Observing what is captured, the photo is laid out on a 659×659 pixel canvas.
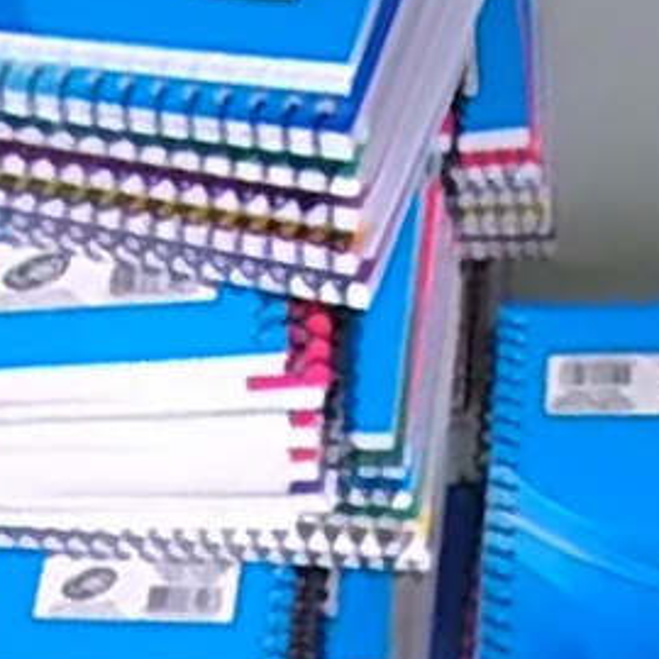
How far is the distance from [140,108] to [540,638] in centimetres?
17.5

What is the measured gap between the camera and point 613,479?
44.3 centimetres

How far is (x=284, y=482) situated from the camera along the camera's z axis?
1.234ft

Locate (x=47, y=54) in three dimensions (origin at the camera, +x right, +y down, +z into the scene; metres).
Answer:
(-0.052, -0.051, 0.323)

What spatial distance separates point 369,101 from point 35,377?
90 millimetres

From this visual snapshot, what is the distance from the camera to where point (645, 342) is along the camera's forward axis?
1.517ft

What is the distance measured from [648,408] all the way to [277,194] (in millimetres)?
161

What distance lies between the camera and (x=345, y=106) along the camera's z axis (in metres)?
0.312

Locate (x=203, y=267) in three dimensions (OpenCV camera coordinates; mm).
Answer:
(-25, -13, 355)

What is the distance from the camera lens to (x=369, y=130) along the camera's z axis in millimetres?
321

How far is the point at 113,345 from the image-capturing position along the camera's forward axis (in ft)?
1.153

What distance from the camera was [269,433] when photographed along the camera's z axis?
14.38 inches

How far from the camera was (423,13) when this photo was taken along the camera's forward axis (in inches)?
13.81

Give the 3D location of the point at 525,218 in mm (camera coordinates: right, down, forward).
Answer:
(62, -35, 550)

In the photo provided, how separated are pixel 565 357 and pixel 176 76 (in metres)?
0.182

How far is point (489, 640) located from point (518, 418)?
0.203 ft

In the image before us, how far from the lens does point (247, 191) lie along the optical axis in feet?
1.075
